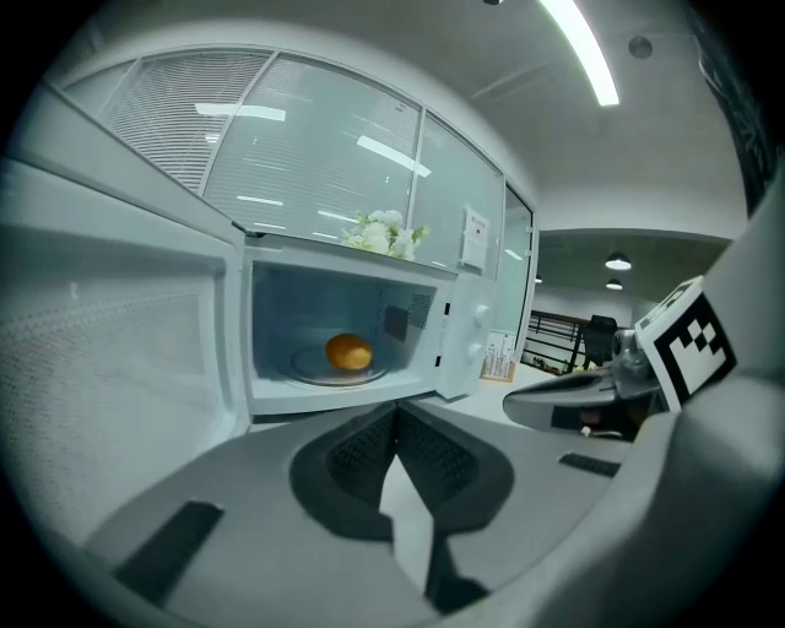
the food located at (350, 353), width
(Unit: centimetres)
The food located at (350, 353): about 8.2 cm.
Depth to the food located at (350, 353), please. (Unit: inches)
I'd estimate 12.0 in.
